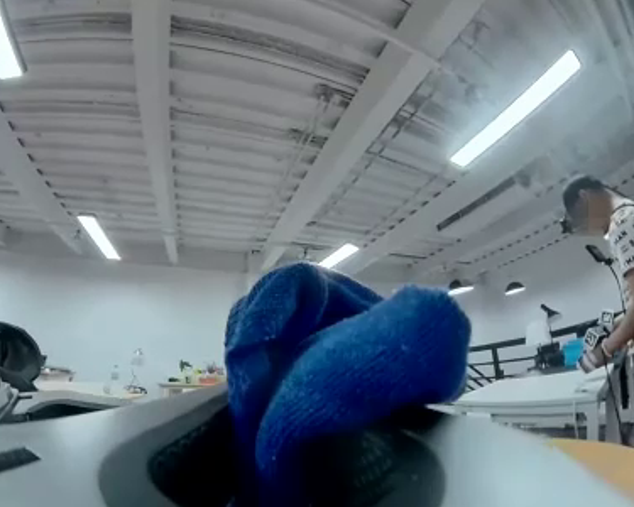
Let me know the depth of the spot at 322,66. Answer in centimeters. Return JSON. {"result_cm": 156}
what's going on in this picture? a bunched-up blue cloth sits close to the camera in a white workshop-like room with a beamed ceiling, while a person in a cap stands off to the right by a white table.
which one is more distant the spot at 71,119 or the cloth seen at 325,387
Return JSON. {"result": "spot at 71,119"}
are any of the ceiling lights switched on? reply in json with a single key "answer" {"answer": "yes"}
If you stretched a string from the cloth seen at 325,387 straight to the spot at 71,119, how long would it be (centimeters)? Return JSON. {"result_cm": 277}
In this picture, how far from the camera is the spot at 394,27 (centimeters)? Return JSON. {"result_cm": 133}
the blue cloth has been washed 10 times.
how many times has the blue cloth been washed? 10 times
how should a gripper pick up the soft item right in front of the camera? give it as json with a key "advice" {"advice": "pinch a raised fold near the top, close firmly since it's soft and won't break, then lift slowly so it doesn't drag or snag"}
